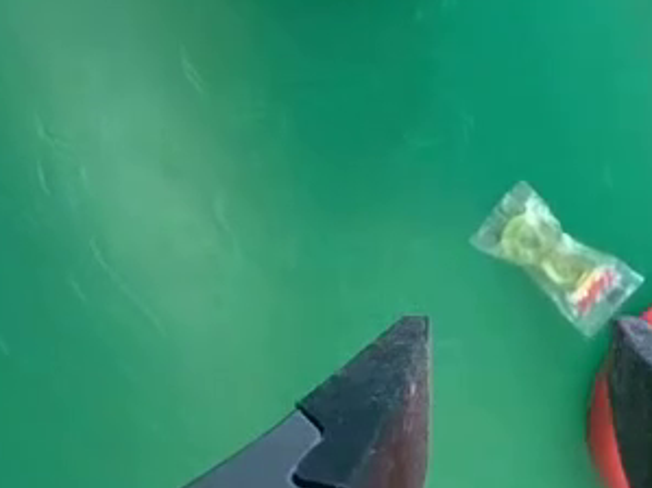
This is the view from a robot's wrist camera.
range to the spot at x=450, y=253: 34.4cm.
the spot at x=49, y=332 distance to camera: 34.7cm.
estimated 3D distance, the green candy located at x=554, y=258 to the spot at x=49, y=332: 23.5cm.
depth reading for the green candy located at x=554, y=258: 33.7cm.
